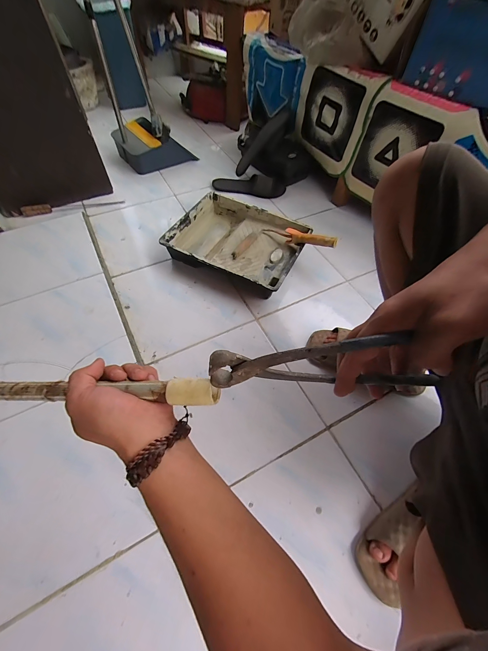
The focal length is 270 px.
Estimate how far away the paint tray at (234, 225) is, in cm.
79.7
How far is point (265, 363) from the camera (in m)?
0.223
